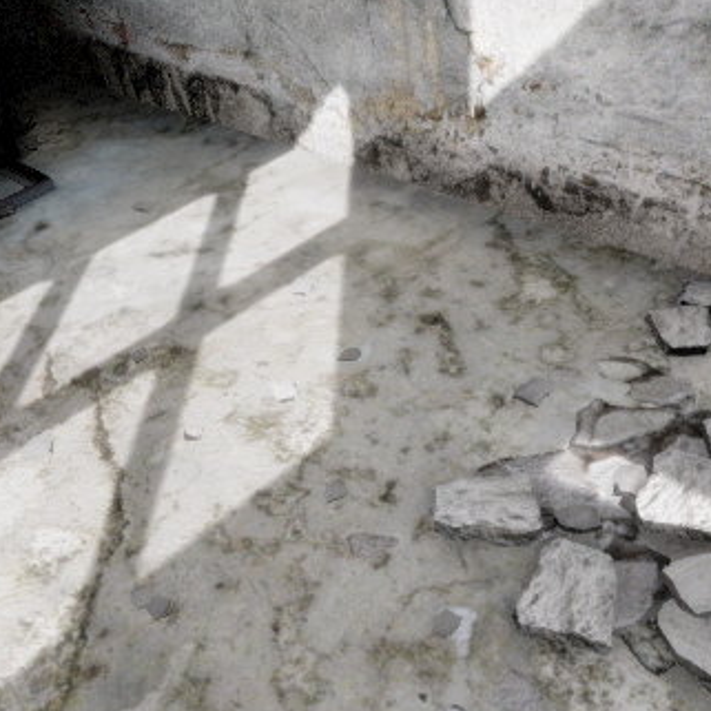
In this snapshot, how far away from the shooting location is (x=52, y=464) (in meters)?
3.06

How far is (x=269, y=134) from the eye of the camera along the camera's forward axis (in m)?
5.68

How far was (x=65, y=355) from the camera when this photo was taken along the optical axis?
373 cm

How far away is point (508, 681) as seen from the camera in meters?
2.06

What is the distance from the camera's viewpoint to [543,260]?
13.0ft

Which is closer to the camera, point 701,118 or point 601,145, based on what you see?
point 701,118

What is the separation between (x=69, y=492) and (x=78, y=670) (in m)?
0.89

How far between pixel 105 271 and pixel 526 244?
96.1 inches

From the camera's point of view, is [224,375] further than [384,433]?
Yes

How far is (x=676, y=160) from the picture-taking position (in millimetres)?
3562

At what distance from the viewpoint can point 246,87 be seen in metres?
5.61

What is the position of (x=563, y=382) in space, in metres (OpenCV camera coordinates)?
(0.88, 0.14, 3.14)

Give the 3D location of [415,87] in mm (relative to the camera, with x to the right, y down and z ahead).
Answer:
(320, -1479, 4469)

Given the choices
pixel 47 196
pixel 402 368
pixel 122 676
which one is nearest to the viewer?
pixel 122 676

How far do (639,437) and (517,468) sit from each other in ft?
1.63

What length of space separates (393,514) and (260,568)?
0.54 m

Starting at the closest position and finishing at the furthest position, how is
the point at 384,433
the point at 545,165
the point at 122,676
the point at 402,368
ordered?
the point at 122,676
the point at 384,433
the point at 402,368
the point at 545,165

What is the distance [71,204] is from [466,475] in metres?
3.79

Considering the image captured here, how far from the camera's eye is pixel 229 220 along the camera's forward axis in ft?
15.5

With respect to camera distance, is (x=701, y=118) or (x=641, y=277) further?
(x=641, y=277)

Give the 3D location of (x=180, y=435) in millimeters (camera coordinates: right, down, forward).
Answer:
(-793, 371, 3127)

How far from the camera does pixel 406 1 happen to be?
13.9ft

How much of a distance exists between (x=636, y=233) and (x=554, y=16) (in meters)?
1.08
